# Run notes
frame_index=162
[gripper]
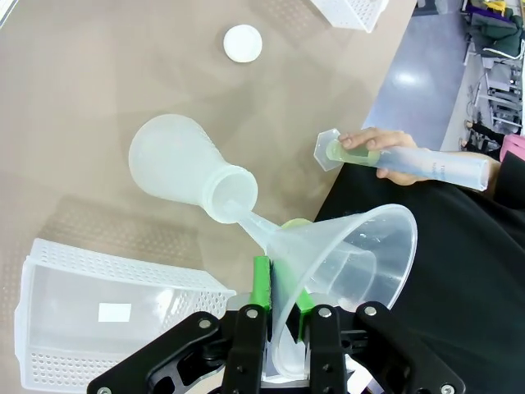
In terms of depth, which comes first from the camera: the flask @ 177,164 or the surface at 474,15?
The flask @ 177,164.

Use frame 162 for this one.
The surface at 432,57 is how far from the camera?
2.45 metres.

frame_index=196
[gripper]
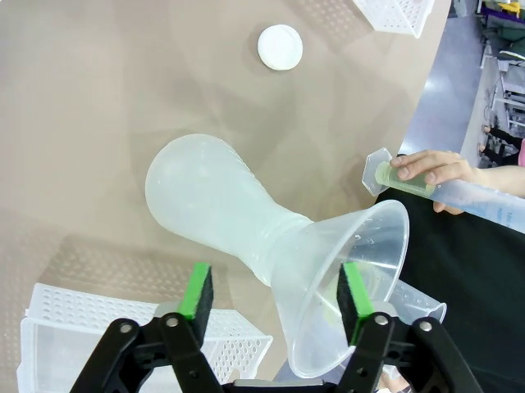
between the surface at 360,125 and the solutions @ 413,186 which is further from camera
The surface at 360,125.

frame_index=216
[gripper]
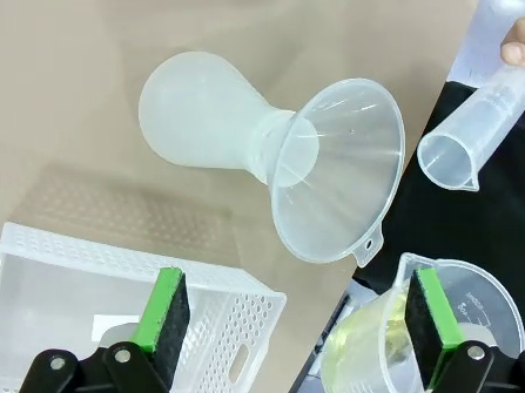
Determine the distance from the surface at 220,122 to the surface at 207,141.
0.02 metres.

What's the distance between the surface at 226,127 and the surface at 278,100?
0.18 metres.

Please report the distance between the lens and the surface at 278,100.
0.43 metres.

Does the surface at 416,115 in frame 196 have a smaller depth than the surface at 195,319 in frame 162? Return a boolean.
False

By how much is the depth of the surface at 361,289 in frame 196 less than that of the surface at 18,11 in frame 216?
0.17 metres.

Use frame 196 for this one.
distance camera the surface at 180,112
0.27 metres.

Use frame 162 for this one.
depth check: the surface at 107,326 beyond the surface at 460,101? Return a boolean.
False

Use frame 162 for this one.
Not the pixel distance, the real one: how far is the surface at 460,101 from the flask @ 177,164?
4.34 metres.

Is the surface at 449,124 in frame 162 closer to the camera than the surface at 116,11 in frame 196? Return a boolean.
False

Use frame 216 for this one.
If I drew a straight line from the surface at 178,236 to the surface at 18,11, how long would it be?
0.26 metres.

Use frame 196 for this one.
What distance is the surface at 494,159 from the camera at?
3.67 metres.

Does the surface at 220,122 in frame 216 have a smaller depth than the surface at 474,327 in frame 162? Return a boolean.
True

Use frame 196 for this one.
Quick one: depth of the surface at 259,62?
0.30 metres.

